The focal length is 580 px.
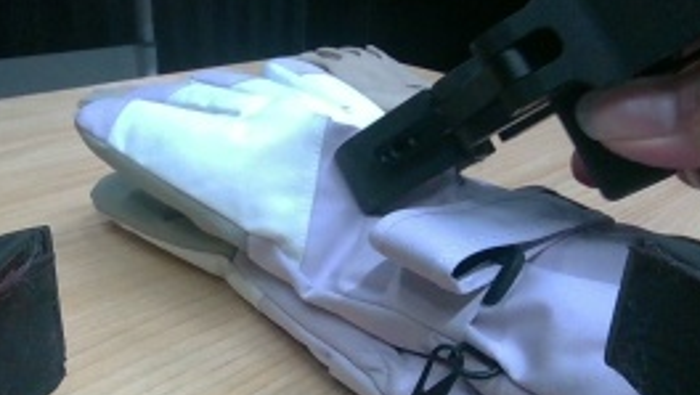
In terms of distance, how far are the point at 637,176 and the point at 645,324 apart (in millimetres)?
90

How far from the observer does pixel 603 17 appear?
5.22 inches

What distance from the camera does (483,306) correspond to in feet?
0.518

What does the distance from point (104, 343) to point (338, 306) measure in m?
0.085

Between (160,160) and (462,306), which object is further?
(160,160)

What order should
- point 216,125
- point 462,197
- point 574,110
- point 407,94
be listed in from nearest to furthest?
point 574,110 < point 462,197 < point 216,125 < point 407,94

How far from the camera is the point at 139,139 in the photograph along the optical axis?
0.217 m

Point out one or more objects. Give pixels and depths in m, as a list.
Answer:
- gloves (250, 165): 0.207 m

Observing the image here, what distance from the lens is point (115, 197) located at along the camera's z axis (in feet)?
0.870

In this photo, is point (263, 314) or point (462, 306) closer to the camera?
point (462, 306)

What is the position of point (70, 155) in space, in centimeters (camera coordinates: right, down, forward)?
(-18.1, -2.8, 35.5)

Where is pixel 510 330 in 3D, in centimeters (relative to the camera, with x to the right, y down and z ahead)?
(4.1, 3.5, 15.4)

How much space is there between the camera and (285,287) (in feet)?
0.682

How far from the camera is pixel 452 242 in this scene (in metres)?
0.159

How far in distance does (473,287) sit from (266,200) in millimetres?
82

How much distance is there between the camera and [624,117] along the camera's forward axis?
0.147 m

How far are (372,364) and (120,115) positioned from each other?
0.137 m

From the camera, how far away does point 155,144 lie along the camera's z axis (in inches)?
8.45
